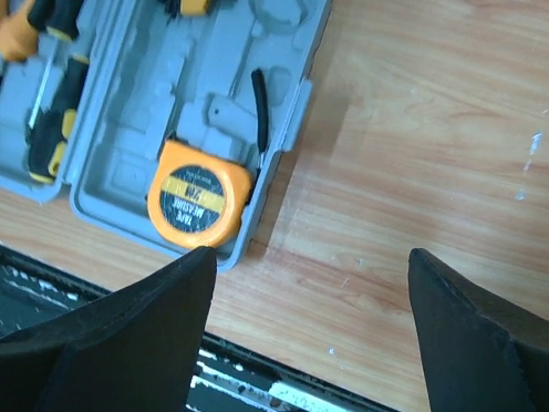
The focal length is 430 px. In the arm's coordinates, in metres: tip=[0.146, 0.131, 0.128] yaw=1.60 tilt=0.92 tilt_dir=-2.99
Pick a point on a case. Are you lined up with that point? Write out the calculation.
Case: at (166, 78)
Spot straight below the gripper: (348, 243)
Error right in the image ≈ -0.116 m
Error up in the image ≈ 0.106 m
Image right, in the arm's axes = (cos(yaw), sin(yaw)) = (cos(1.60), sin(1.60)) = (-0.029, 1.000)
Image up, in the arm's axes = (-sin(yaw), cos(yaw)) = (-1.000, -0.029)
Move = error right × image right + error up × image up = -0.116 × (-0.029, 1.000) + 0.106 × (-1.000, -0.029) = (-0.103, -0.119) m
Goal = tip + move = (0.146, 0.131) + (-0.103, -0.119) = (0.043, 0.012) m
Distance to move = √((-0.103)² + (-0.119)²) = 0.157 m
Lined up (within 0.02 m)? 0.157 ≥ 0.02, so no
